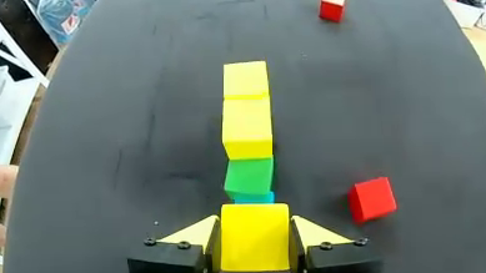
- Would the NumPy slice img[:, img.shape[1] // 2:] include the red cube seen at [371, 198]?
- Yes
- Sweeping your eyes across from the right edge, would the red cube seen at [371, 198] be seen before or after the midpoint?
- Before
